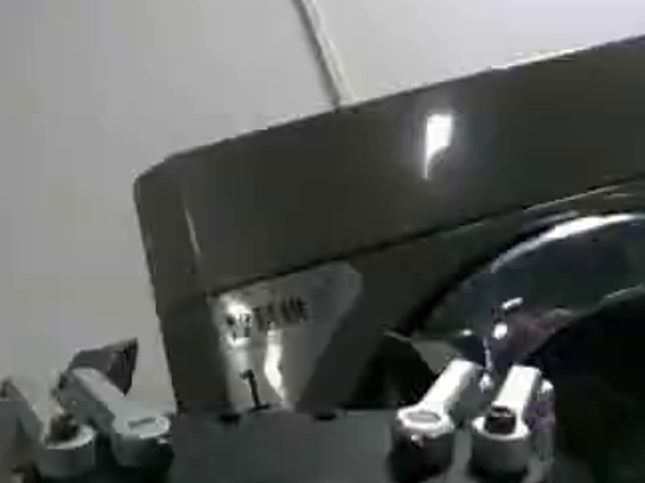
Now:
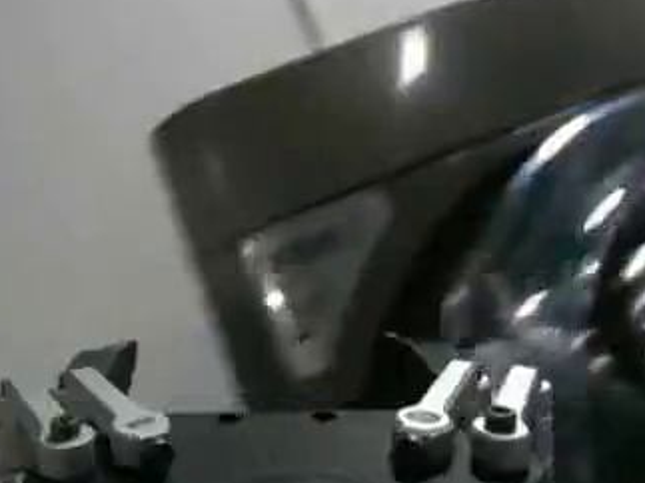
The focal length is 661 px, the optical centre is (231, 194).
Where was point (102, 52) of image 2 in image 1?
[126, 99]
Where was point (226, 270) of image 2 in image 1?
[189, 330]
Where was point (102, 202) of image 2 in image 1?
[107, 246]
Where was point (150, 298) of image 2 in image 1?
[143, 348]
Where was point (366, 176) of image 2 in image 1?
[341, 247]
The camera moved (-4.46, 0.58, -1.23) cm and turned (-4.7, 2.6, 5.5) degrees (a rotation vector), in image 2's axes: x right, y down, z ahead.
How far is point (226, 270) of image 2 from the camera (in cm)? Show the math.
Same point in image 1: (189, 330)
Lens distortion: small
With the camera's turn undone = (189, 330) rotated by (4.7, -2.6, -5.5) degrees = (170, 280)
Disparity in x = 170 − 226 = -56 px
Pixels from centre = 170 − 231 = -61 px
Depth = (focal length × move right − pixels from centre × move ahead) ÷ disparity = (661 × (-4.46) − (-61) × (-1.23)) ÷ (-56) = (-2948.06 − 75.03) ÷ (-56) = -3023.09 ÷ (-56) = 54.0 cm
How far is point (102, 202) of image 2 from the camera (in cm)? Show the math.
Same point in image 1: (107, 246)
Lens distortion: small
With the camera's turn undone = (107, 246) rotated by (4.7, -2.6, -5.5) degrees = (79, 205)
Disparity in x = 79 − 102 = -23 px
Pixels from centre = 79 − 231 = -152 px
Depth = (focal length × move right − pixels from centre × move ahead) ÷ disparity = (661 × (-4.46) − (-152) × (-1.23)) ÷ (-23) = (-2948.06 − 186.96) ÷ (-23) = -3135.02 ÷ (-23) = 136.3 cm
